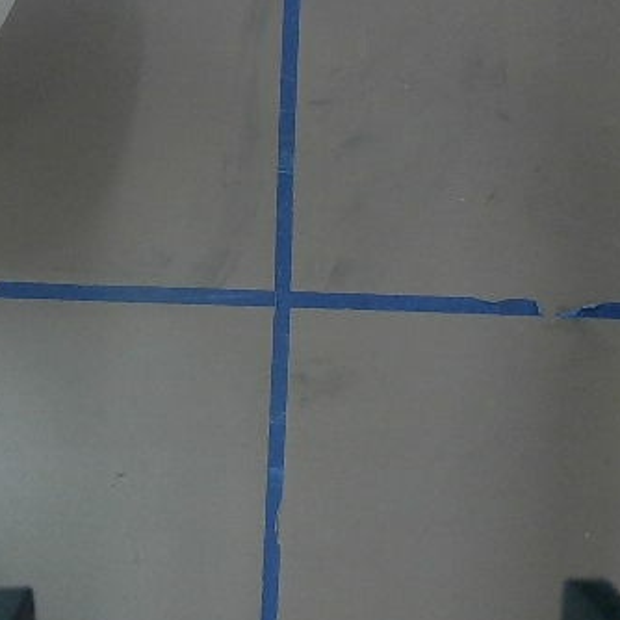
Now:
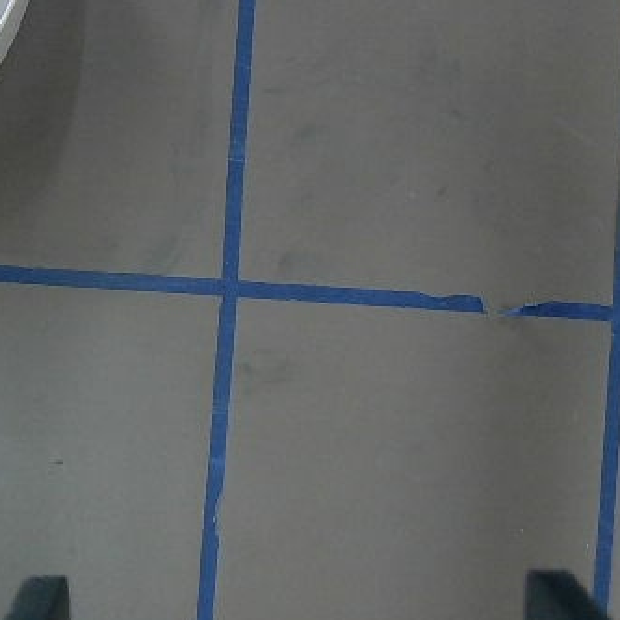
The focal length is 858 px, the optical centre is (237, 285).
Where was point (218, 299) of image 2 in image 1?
[272, 310]
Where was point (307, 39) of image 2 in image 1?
[352, 50]
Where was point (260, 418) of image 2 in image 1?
[317, 427]
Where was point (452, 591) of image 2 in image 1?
[516, 597]
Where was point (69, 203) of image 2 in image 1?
[123, 220]
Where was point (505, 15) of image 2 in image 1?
[551, 17]
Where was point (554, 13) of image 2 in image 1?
[601, 12]
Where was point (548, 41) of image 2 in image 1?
[596, 41]
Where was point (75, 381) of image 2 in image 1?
[134, 395]
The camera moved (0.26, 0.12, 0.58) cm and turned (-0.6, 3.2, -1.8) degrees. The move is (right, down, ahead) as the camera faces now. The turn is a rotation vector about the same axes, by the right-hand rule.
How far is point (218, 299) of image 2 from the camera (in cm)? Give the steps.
Match in image 1: (272, 310)
Lens distortion: small
Corrected for the turn = (272, 310) rotated by (0.6, -3.2, 1.8) degrees = (223, 301)
Disparity in x = 223 - 218 = 5 px, too small to triangulate
Depth by eye ≈ 50.8 cm
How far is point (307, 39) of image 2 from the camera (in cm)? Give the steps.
Match in image 1: (352, 50)
Lens distortion: small
Corrected for the turn = (352, 50) rotated by (0.6, -3.2, 1.8) degrees = (311, 45)
Disparity in y = 45 - 39 = 6 px, too small to triangulate
Depth by eye ≈ 51.1 cm
